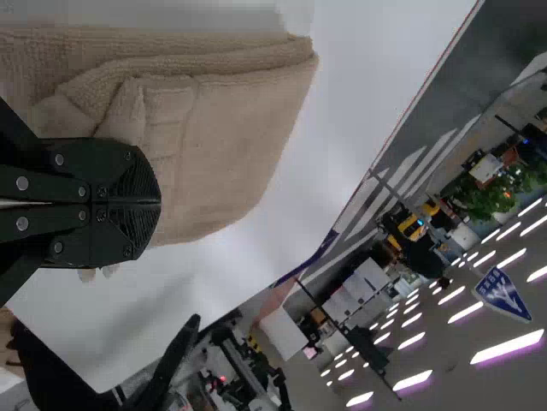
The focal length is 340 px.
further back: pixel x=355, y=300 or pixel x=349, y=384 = pixel x=355, y=300
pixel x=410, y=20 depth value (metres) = 0.37
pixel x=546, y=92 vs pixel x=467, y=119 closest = pixel x=467, y=119
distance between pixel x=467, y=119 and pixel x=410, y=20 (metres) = 5.86
